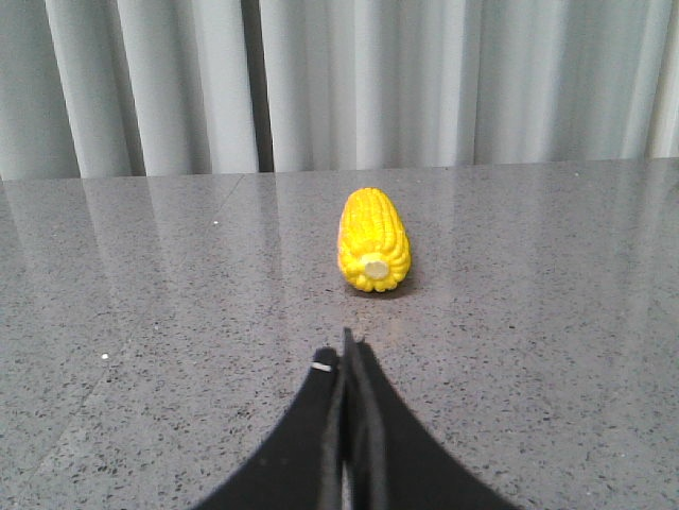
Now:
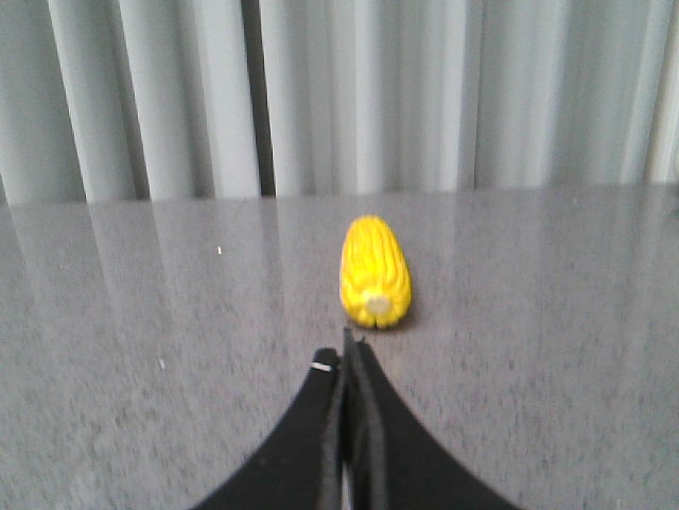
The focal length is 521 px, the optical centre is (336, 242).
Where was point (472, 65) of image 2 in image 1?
[473, 36]
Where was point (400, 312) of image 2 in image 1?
[399, 277]
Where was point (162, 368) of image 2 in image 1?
[156, 331]
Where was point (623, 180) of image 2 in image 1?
[624, 156]
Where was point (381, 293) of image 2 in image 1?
[379, 260]
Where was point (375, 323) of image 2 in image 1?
[373, 287]
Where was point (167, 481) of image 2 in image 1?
[159, 437]
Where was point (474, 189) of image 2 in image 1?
[474, 165]
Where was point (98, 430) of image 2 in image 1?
[89, 390]
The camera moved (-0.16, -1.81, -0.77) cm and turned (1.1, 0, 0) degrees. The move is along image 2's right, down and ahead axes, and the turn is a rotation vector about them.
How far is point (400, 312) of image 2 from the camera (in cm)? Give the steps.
Same point in image 1: (399, 277)
Lens distortion: small
Without the rotation = (399, 277) rotated by (-1.1, 0, 0) degrees = (399, 287)
Disparity in y = 287 − 312 = -25 px
Pixels from centre = 287 − 242 = 45 px
Depth = (focal length × move down − pixels from centre × move ahead) ÷ disparity = (521 × (-1.81) − 45 × (-0.77)) ÷ (-25) = (-943.01 − (-34.65)) ÷ (-25) = -908.36 ÷ (-25) = 36.3 cm
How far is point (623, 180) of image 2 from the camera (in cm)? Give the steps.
Same point in image 1: (624, 156)
Lens distortion: small
Without the rotation = (624, 156) rotated by (-1.1, 0, 0) degrees = (623, 166)
Disparity in y = 166 − 180 = -14 px
Pixels from centre = 166 − 242 = -76 px
Depth = (focal length × move down − pixels from centre × move ahead) ÷ disparity = (521 × (-1.81) − (-76) × (-0.77)) ÷ (-14) = (-943.01 − 58.52) ÷ (-14) = -1001.53 ÷ (-14) = 71.5 cm
